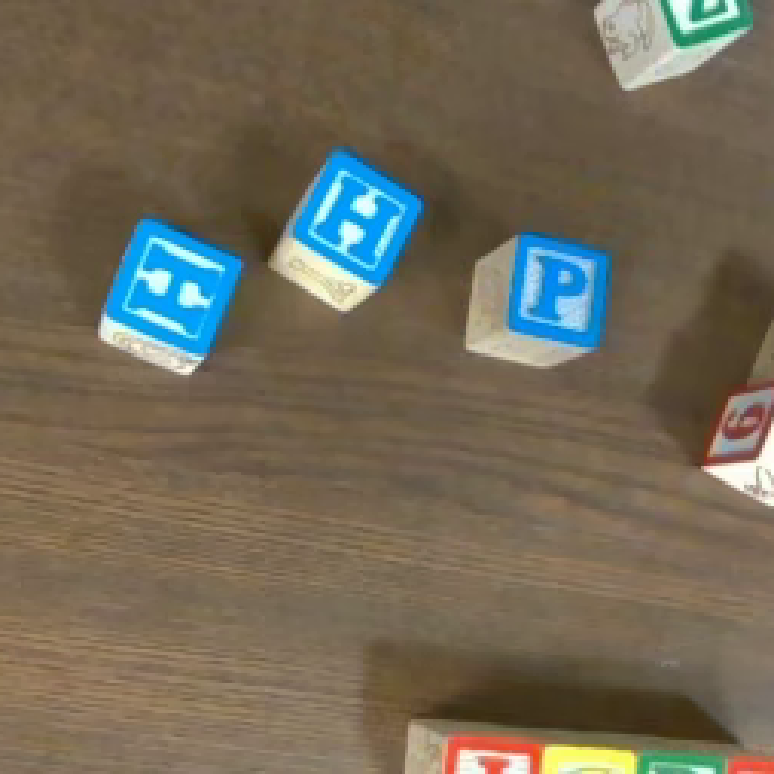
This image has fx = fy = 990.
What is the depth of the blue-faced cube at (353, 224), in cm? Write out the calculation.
True size ≈ 3.9 cm
Opposite edges: (312, 293), (382, 176)
Size in the image = √((382 - 312)² + (293 - 176)²) = 136 px
Depth = focal length · true size / size in the image = 990 · 3.9 / 136 = 28.4 cm
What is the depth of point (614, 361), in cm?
32.9
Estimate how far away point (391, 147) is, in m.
0.315
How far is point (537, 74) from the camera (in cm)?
32.7
